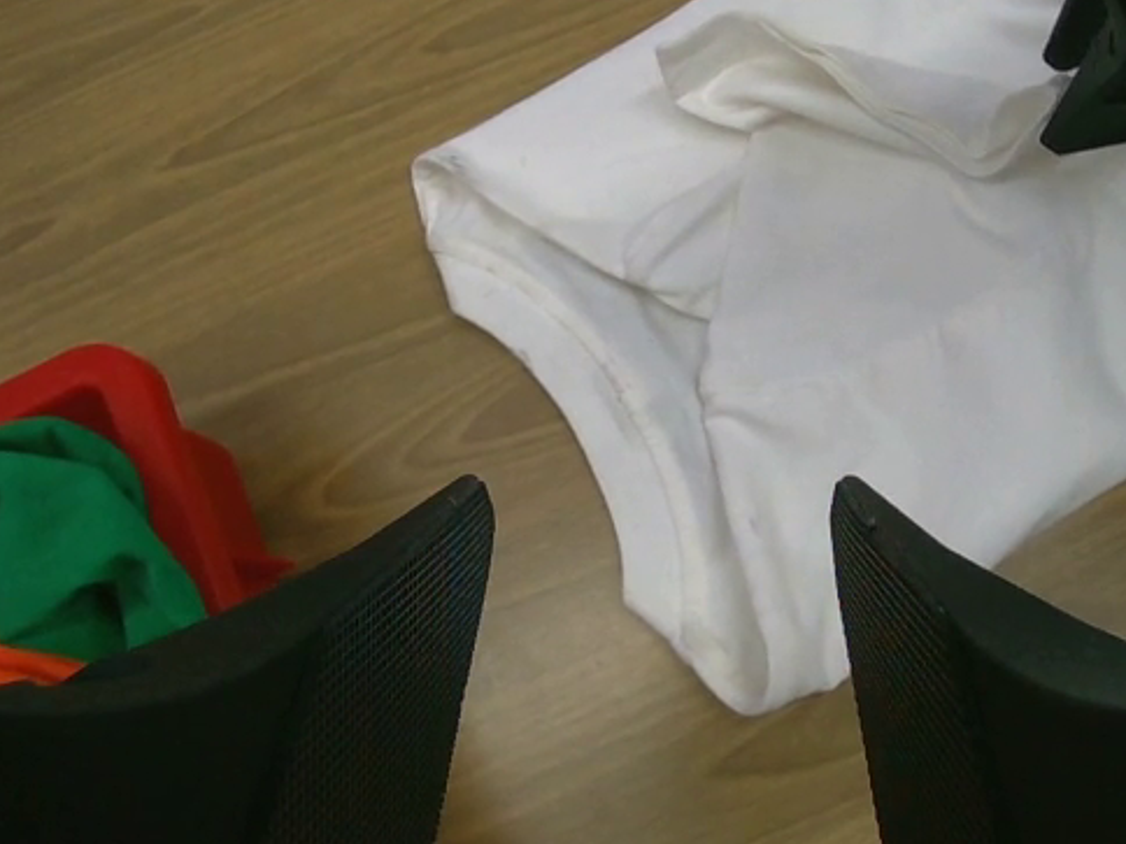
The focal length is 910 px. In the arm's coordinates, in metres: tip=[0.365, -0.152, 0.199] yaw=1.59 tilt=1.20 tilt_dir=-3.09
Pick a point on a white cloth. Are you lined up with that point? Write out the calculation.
White cloth: pixel (778, 245)
Where the gripper would land, going straight down: (713, 600)
Gap right in the image ≈ 0.026 m
Gap up in the image ≈ 0.132 m
Image right, in the arm's axes = (cos(yaw), sin(yaw)) = (cos(1.59), sin(1.59)) = (-0.019, 1.000)
Image up, in the arm's axes = (-sin(yaw), cos(yaw)) = (-1.000, -0.019)
Move = gap right × image right + gap up × image up = 0.026 × (-0.019, 1.000) + 0.132 × (-1.000, -0.019) = (-0.132, 0.023) m
Goal = tip + move = (0.365, -0.152) + (-0.132, 0.023) = (0.233, -0.129) m
Length of the move = √((-0.132)² + 0.023²) = 0.134 m
Lined up (within 0.02 m)? 0.134 ≥ 0.02, so no
